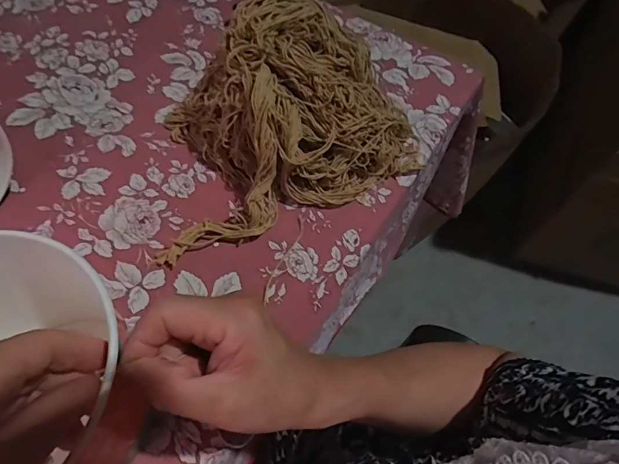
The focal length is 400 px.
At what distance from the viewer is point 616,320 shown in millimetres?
1187

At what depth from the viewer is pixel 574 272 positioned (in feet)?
4.86

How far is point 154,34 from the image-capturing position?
544 mm

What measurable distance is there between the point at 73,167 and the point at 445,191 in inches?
22.14

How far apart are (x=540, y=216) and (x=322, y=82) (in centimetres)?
132.7

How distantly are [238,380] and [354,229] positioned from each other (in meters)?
0.22

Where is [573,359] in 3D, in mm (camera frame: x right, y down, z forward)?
(848, 409, 1292)

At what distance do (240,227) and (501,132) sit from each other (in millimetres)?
811

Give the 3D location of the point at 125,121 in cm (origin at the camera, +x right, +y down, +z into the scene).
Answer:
(-21.4, -12.9, 47.0)

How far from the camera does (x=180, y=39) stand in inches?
21.32

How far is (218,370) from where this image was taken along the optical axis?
0.22 m

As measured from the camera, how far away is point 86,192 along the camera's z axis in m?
0.42

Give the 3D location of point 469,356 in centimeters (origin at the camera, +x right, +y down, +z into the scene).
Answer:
(13.9, 10.8, 35.1)

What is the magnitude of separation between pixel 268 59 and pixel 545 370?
35.3 centimetres

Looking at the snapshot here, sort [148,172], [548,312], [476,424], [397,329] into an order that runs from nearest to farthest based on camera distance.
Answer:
[476,424] → [148,172] → [397,329] → [548,312]

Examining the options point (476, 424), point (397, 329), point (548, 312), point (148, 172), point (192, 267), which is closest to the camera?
point (476, 424)

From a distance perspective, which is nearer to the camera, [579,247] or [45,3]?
[45,3]

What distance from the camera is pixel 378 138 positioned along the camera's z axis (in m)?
0.41

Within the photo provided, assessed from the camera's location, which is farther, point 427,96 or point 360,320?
point 360,320

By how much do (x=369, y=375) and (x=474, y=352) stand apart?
0.421ft

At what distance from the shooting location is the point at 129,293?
0.37 m

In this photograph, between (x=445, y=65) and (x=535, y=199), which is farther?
(x=535, y=199)

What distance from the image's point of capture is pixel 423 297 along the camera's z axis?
3.957ft
